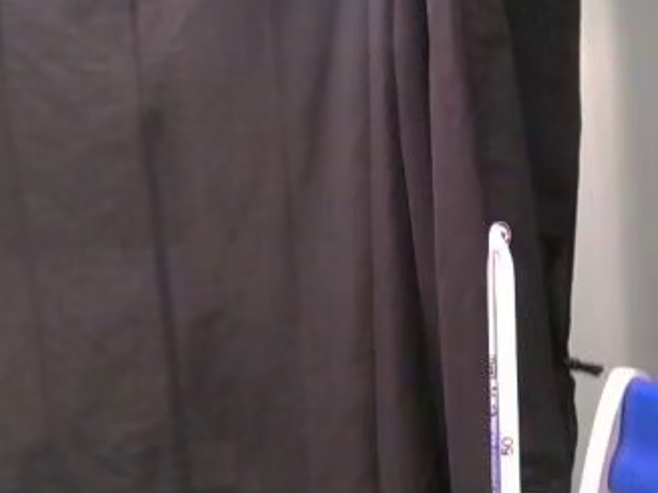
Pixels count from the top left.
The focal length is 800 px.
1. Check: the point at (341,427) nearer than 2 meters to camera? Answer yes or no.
yes
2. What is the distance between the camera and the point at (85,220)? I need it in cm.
119.8 centimeters
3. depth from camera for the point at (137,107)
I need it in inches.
46.8 inches
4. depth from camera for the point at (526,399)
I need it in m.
0.869 meters
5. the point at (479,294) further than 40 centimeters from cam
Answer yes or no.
yes
